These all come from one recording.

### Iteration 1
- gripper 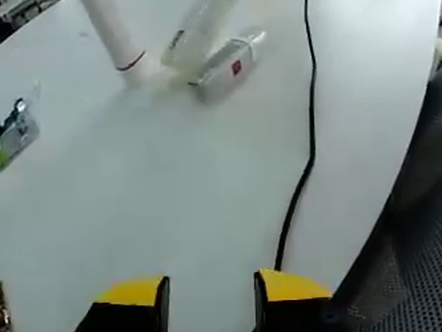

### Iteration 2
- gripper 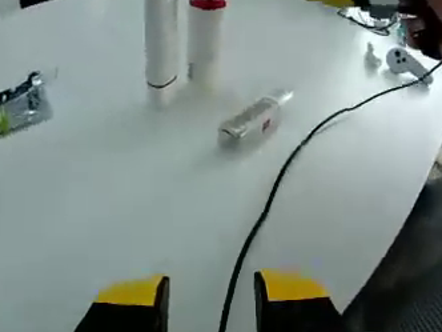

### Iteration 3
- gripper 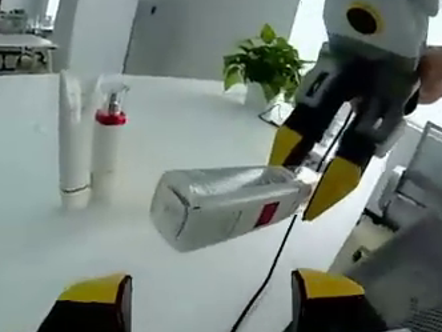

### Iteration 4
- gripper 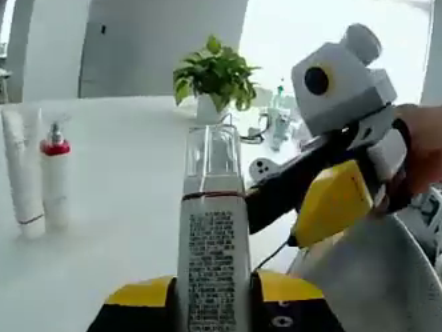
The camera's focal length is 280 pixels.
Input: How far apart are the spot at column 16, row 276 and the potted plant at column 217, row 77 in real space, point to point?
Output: About 40.5 inches.
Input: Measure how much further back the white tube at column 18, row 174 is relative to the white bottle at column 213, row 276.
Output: About 6.9 inches.
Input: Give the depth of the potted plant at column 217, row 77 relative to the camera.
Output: About 44.1 inches.
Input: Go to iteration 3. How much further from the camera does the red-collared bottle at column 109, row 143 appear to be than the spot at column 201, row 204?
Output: About 9.5 inches.
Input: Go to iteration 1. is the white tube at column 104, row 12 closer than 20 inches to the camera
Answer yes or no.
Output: Yes.
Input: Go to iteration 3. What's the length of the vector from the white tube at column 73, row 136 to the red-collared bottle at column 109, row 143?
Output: About 2.3 inches.
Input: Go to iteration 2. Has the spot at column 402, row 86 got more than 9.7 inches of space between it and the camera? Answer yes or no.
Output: Yes.
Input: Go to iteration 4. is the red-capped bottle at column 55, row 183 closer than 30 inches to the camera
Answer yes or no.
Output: Yes.
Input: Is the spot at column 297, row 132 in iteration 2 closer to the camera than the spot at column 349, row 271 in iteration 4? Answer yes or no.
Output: No.
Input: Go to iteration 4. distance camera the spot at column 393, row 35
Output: About 76.3 inches.
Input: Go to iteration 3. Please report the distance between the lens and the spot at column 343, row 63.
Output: About 7.6 inches.
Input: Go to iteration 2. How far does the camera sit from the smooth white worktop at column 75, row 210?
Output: About 8.8 inches.
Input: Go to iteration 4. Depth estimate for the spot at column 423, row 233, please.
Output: About 48.3 inches.
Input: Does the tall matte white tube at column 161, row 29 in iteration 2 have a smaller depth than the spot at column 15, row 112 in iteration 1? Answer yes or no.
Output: Yes.
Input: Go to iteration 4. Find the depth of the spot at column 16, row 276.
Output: About 9.9 inches.
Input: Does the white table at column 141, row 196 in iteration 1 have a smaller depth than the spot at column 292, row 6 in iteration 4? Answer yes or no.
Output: Yes.
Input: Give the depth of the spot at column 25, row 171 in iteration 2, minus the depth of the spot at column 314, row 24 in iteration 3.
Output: -80.4 inches.
